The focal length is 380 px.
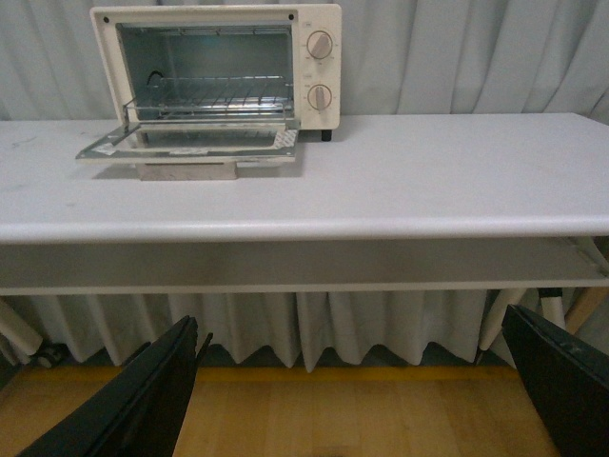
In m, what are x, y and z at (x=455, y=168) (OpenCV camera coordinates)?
(0.237, -0.101, 0.596)

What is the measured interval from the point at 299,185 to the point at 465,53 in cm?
46.1

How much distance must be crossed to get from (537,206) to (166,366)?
0.52 meters

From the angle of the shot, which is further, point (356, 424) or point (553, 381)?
point (356, 424)

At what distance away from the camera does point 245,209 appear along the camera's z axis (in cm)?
46.2

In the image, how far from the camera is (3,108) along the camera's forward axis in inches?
29.24

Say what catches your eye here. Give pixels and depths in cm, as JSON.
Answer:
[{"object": "oven", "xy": [314, 67], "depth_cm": 61.8}]

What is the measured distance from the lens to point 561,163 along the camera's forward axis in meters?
0.62

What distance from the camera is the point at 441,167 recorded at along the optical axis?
60.5 centimetres

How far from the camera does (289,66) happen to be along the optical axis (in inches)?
27.59

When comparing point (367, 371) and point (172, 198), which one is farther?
point (367, 371)

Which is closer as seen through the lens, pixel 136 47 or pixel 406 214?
pixel 406 214

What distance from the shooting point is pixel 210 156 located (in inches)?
19.22

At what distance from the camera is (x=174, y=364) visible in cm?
8.4

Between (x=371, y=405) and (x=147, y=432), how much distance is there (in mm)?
979

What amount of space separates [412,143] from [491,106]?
19.4cm

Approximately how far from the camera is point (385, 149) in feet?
2.21

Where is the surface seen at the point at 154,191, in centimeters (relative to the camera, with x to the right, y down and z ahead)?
(-20.2, -5.5, 50.6)
